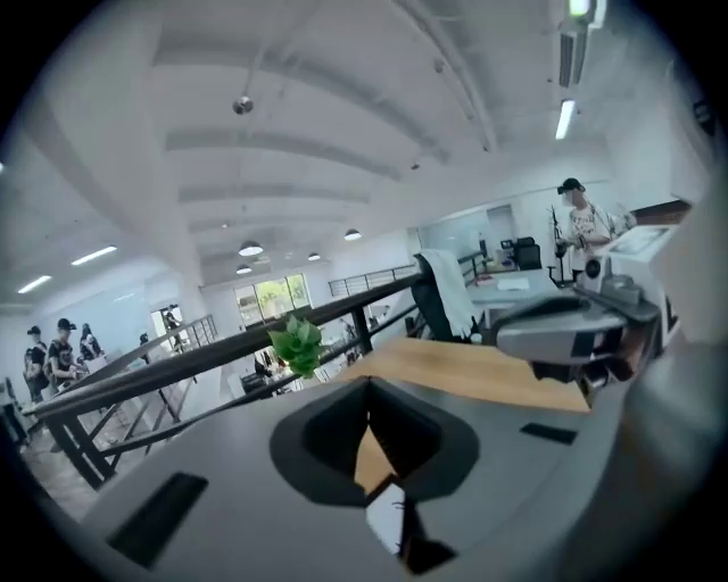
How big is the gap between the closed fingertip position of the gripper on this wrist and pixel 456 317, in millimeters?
931

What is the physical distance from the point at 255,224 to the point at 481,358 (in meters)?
5.59

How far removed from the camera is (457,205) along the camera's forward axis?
11.716 ft

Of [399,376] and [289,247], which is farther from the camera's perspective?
[289,247]

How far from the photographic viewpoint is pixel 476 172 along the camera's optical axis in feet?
9.71

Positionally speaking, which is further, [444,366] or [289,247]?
[289,247]

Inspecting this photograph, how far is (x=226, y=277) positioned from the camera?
4767 millimetres

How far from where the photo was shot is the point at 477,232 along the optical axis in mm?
3744

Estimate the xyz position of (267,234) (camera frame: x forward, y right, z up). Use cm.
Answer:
(514.9, -323.5, 191.4)

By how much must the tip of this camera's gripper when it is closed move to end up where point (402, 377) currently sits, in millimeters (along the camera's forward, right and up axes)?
(439, 122, -245)

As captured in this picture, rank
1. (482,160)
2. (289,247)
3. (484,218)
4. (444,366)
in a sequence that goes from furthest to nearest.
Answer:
(289,247)
(484,218)
(482,160)
(444,366)

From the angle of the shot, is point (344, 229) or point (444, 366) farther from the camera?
point (344, 229)

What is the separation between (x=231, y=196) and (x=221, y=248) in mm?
2219

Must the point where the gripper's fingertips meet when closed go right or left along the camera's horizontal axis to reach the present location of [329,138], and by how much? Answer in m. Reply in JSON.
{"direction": "left", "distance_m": 0.656}

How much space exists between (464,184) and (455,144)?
3.230ft

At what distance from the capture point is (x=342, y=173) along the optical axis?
369.6cm

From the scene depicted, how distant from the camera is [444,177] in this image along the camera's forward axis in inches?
137.67

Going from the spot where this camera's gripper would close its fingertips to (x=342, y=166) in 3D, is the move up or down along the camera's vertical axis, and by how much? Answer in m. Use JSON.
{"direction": "up", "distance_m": 2.948}

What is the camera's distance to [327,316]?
734 millimetres

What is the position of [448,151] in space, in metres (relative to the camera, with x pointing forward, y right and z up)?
(3.116, 1.969, 3.288)

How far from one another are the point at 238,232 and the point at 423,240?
5.56 meters

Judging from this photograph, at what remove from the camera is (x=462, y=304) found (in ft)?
3.00

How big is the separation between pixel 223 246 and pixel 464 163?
688.6 centimetres

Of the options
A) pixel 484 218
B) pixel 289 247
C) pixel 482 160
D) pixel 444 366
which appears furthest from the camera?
pixel 289 247

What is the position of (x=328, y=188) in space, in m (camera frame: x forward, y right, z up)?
(4.168, -0.982, 2.805)

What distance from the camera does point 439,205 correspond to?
3.88m

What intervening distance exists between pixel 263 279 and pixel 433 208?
19.103 ft
